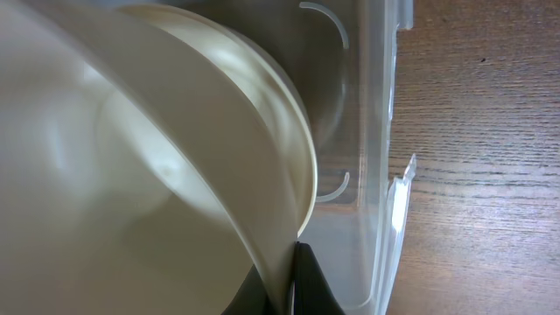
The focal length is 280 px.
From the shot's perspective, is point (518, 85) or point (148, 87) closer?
point (148, 87)

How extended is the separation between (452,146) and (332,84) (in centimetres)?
9.1

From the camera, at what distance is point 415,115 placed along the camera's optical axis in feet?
0.61

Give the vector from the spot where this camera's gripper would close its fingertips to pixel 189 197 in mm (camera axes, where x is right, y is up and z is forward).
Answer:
(-50, 12, 66)

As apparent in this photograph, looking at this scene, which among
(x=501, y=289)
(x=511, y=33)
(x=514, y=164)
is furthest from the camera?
(x=501, y=289)

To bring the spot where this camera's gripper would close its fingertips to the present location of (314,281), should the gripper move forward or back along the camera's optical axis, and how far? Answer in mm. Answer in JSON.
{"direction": "back", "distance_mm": 27}

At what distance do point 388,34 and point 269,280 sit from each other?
159 millimetres

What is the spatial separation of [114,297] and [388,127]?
0.19 metres

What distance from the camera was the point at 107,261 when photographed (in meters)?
0.16

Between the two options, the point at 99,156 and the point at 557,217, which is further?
the point at 557,217

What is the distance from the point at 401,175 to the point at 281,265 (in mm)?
161

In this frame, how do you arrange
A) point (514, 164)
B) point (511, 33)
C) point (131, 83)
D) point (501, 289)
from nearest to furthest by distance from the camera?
point (131, 83) → point (511, 33) → point (514, 164) → point (501, 289)

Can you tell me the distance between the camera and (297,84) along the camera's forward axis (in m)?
0.20

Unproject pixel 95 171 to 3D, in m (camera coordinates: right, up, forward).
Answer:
(-0.102, -0.009, 0.158)

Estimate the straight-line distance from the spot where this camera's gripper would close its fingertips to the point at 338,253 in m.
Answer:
0.18

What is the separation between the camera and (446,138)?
0.19 metres

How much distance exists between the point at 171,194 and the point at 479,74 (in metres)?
0.19

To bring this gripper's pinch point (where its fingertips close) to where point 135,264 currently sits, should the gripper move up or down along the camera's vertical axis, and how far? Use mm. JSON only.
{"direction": "down", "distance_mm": 26}

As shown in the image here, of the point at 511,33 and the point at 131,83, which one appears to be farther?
the point at 511,33

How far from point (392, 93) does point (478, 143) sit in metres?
0.07

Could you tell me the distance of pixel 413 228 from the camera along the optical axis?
0.752 feet

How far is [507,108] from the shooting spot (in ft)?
0.56

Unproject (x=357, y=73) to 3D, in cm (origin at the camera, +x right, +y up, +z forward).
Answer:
(5.2, 5.4, 18.3)

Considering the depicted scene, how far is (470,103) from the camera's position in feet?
0.57

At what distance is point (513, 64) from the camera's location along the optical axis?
16.0cm

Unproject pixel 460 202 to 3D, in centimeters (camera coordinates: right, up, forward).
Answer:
(13.5, -3.4, 20.8)

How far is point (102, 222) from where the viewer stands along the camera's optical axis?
16.0 cm
